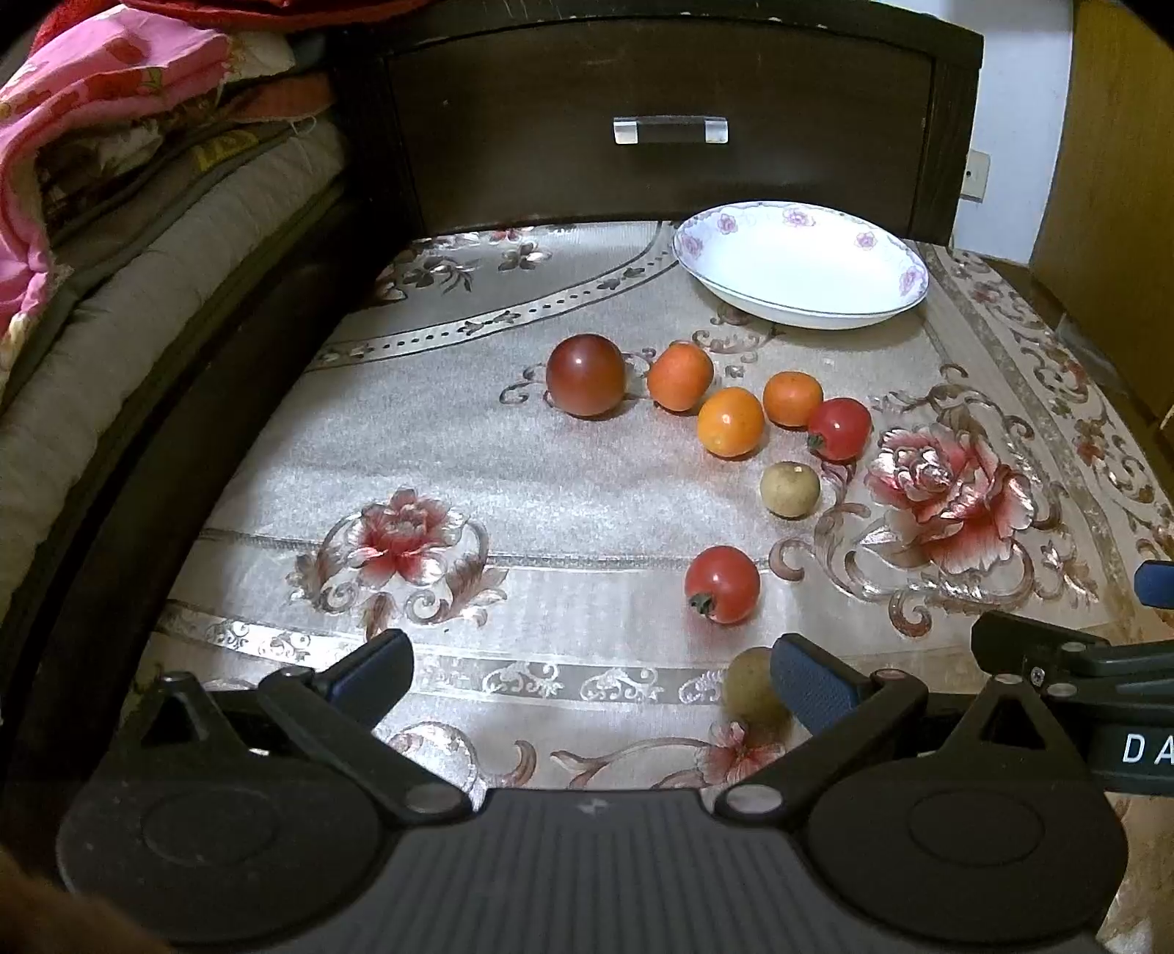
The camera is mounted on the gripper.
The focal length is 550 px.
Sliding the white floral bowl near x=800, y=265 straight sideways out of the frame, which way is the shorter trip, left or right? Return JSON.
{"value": "right"}
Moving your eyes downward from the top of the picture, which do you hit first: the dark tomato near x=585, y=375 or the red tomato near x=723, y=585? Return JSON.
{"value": "the dark tomato"}
